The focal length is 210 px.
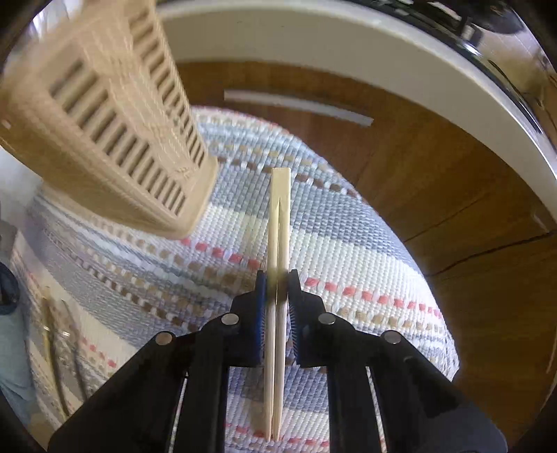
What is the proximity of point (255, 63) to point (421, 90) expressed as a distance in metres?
0.127

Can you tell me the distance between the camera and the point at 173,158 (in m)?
0.073

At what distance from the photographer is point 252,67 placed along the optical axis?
132 mm

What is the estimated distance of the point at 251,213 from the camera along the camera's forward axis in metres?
0.145

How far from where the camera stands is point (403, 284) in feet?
0.426

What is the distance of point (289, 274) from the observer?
4.62 inches

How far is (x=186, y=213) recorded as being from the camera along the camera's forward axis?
0.323ft

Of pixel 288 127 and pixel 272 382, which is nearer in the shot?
pixel 272 382

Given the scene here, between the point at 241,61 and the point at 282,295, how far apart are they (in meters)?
0.171

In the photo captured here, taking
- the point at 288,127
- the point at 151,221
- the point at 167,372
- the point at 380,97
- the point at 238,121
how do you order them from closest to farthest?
the point at 167,372, the point at 151,221, the point at 380,97, the point at 238,121, the point at 288,127

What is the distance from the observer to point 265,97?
166 millimetres

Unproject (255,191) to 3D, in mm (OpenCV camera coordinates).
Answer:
(-16, -25, 150)

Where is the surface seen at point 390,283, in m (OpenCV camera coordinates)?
(0.078, 0.039, 0.130)

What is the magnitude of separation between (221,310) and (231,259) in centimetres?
3.4

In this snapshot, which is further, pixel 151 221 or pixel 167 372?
pixel 151 221

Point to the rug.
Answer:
[348,244]

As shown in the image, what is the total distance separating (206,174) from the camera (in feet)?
0.355

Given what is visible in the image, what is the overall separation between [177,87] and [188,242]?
0.341 feet
